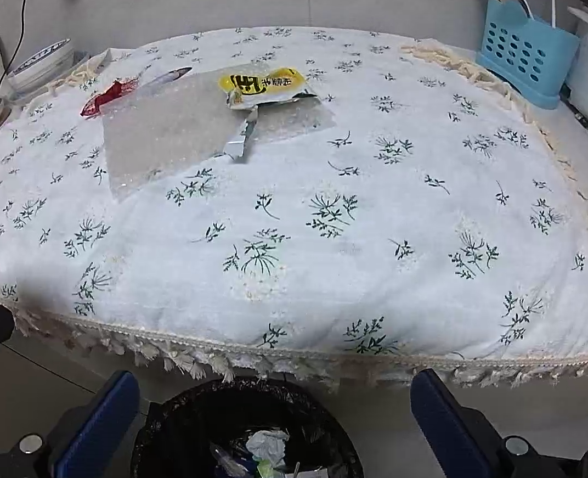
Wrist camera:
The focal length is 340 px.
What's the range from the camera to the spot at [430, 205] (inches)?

9.9 inches

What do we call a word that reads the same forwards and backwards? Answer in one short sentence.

It is called a palindrome.

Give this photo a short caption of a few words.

Packaging on a leaf-patterned tablecloth

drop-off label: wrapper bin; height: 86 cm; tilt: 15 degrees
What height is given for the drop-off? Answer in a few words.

86 cm

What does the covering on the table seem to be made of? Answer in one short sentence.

It seems to be made of fabric.

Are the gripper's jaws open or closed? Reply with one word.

Open

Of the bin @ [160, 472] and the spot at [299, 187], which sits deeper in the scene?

the bin @ [160, 472]

